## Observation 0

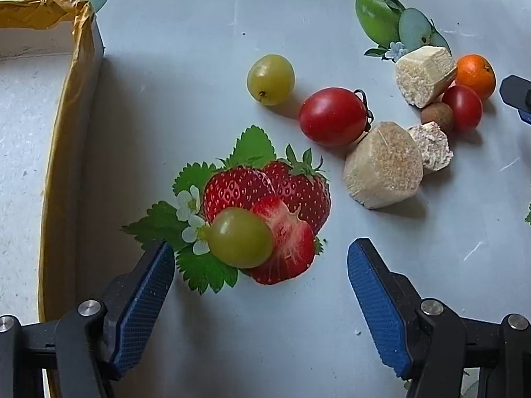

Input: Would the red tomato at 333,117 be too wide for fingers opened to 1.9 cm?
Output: Yes
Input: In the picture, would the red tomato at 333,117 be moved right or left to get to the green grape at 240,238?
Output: Left
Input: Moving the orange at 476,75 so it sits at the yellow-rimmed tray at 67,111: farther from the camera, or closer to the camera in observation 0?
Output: Closer
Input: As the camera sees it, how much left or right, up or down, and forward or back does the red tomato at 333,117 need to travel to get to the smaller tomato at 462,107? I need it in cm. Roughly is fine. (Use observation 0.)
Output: Right by 9 cm, up by 1 cm and forward by 3 cm
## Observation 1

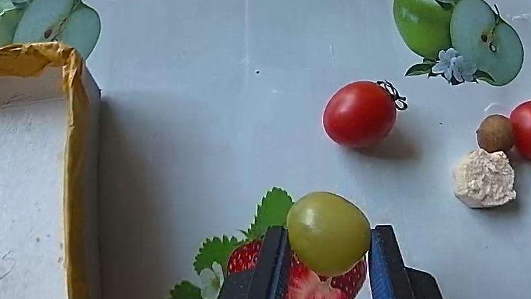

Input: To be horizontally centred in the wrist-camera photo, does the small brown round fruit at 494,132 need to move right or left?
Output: Left
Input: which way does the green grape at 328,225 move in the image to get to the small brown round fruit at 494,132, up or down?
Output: Up
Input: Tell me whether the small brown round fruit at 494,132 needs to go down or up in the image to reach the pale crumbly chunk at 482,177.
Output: Down
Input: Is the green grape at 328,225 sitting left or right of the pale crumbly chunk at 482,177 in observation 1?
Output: Left
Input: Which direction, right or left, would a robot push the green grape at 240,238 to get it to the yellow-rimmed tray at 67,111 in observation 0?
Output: Left
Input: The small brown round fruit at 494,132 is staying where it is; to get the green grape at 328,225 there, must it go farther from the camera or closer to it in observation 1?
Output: Farther
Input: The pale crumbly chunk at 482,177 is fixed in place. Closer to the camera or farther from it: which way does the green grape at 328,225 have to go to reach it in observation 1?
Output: Farther
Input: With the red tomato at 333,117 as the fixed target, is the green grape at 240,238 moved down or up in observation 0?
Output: Up
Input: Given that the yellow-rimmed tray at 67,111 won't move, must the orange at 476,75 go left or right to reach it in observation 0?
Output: Left
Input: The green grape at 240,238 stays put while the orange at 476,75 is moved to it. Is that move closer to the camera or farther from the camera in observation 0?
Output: Closer
